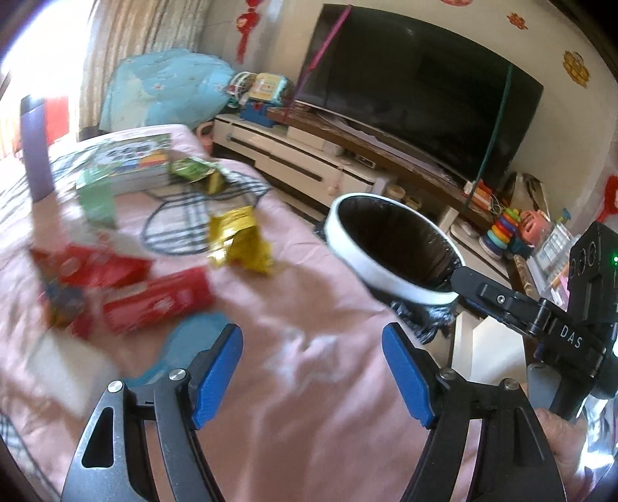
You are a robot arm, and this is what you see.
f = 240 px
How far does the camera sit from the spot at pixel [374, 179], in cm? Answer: About 96.2 centimeters
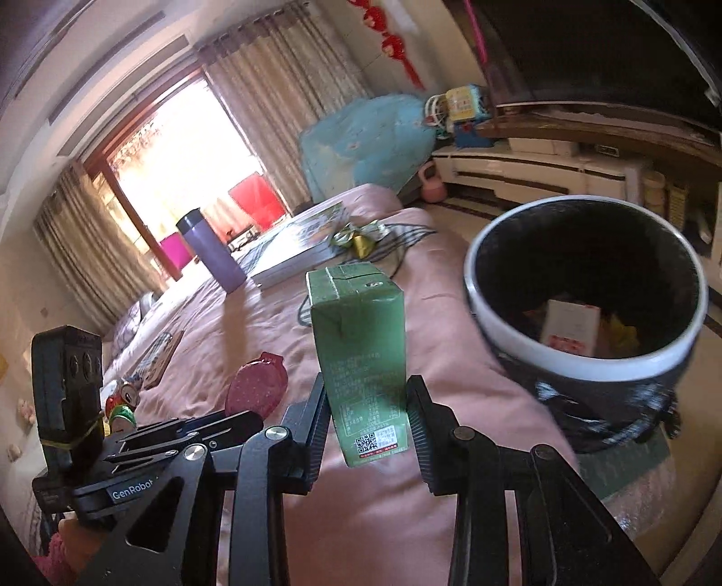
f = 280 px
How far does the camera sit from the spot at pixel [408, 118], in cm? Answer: About 129.0 centimeters
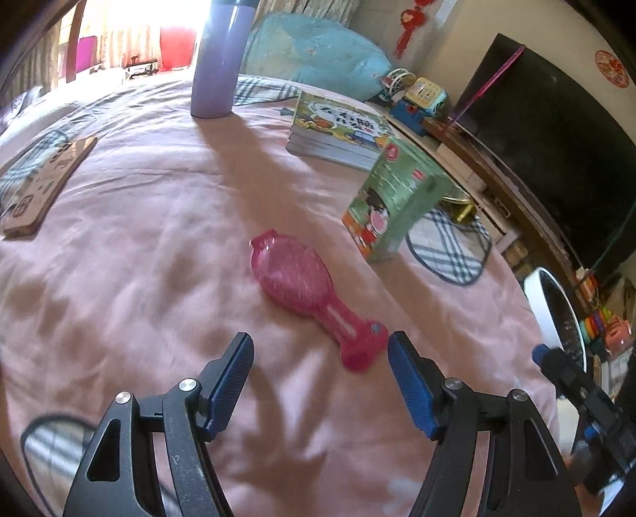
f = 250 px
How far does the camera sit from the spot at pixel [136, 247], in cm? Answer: About 13.0 centimeters
